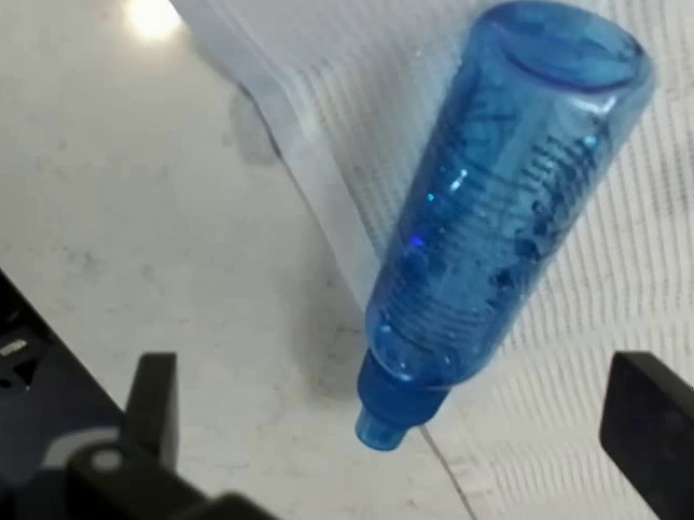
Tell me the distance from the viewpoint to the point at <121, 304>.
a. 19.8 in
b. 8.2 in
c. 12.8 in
b
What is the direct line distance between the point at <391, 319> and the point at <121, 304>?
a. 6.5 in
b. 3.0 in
b
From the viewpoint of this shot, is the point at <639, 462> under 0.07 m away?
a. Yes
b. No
b
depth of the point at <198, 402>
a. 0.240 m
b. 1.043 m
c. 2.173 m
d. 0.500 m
a
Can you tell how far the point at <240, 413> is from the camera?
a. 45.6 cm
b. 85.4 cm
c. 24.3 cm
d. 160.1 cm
c
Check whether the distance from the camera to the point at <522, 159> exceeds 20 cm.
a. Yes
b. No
b
